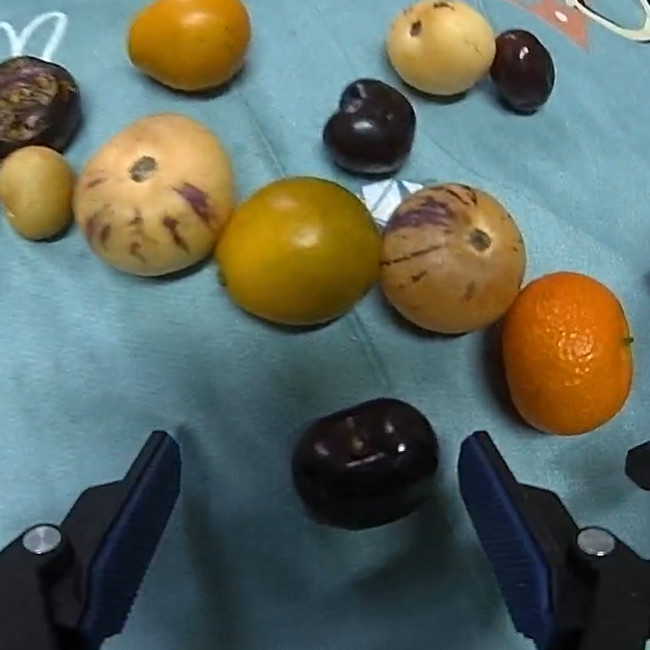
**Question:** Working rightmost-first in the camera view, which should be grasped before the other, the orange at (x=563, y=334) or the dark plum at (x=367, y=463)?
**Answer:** the orange

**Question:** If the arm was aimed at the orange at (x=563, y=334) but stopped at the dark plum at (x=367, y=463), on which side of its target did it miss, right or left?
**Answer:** left

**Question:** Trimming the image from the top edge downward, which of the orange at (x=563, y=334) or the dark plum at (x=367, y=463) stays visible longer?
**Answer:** the dark plum

